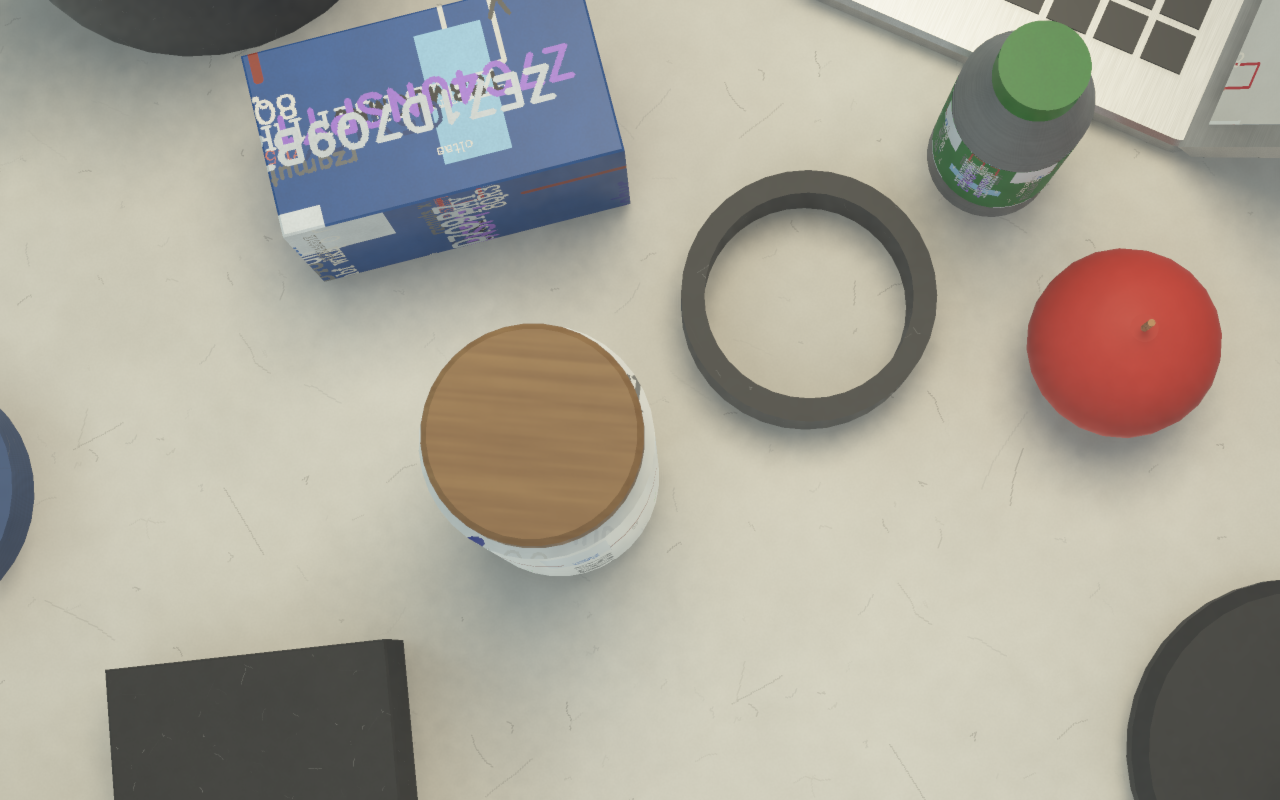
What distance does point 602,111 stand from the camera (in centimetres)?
64.6

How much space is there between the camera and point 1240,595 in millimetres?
681

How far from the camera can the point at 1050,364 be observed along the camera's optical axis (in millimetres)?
663

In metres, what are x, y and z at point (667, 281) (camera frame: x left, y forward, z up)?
(-0.010, 0.716, 0.045)

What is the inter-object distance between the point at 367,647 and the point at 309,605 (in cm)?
5.5

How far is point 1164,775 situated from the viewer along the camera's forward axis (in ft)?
2.197

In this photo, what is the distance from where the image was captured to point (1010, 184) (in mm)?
668

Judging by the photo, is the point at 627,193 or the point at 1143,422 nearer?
the point at 1143,422

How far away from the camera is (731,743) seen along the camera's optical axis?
692 millimetres

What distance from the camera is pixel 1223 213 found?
71.5 cm

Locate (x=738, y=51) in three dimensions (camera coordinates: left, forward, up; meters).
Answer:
(-0.038, 0.728, 0.134)

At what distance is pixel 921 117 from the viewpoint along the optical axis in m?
0.722

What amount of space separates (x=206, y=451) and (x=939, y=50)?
1.035 ft

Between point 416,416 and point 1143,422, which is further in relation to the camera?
point 416,416

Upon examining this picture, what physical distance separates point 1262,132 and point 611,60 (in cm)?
24.1

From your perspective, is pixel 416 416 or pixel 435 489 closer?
pixel 435 489

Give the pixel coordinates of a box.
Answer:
(436, 131)

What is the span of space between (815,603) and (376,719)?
16.6 cm
